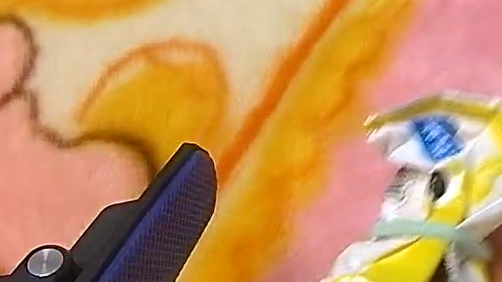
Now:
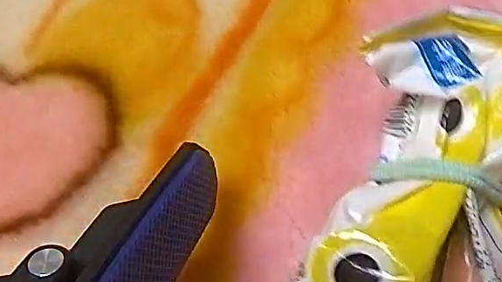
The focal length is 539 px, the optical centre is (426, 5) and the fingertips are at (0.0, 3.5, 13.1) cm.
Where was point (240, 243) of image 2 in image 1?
out of view
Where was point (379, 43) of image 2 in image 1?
[380, 123]
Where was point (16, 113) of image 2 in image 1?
[67, 173]
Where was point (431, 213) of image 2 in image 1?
[416, 264]
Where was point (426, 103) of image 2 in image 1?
[419, 175]
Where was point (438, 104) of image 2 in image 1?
[427, 175]
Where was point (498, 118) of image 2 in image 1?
[479, 187]
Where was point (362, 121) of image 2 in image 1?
[368, 189]
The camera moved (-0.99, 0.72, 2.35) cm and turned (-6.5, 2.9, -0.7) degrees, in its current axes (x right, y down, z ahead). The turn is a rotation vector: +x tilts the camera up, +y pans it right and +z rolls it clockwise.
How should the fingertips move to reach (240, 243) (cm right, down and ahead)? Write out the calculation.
In image 1: out of view, so can't triangulate
Depth ≈ 11.3 cm
Right of the camera ≈ -4.4 cm
Down from the camera ≈ 5.6 cm
From the fingertips = (right, down, depth) − fingertips = (-4.4, 5.6, 11.3) − (0.0, 3.5, 13.1) = (-4.4, 2.1, -1.8) cm
Between the fingers? maybe
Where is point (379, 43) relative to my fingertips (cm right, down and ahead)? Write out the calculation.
In image 1: (380, 123)
Lens distortion: small
Without the rotation = (380, 123) rotated by (6.5, -2.9, 0.7) degrees = (352, 60)
Disparity in x = 352 − 379 = -27 px
Pixels from centre = 352 − 426 = -74 px
Depth = (focal length × move right − pixels from centre × move ahead) ÷ disparity = (539 × (-0.99) − (-74) × 2.35) ÷ (-27) = (-533.61 − (-173.9)) ÷ (-27) = -359.71 ÷ (-27) = 13.3 cm
Right of the camera = (x − centre x) × depth ÷ focal length = (379 − 426) × 13.3 ÷ 539 = -1.2 cm
Down from the camera = (y − centre y) × depth ÷ focal length = (43 − 5) × 13.3 ÷ 539 = 0.9 cm
From the fingertips = (right, down, depth) − fingertips = (-1.2, 0.9, 13.3) − (0.0, 3.5, 13.1) = (-1.2, -2.6, 0.2) cm
Between the fingers? no
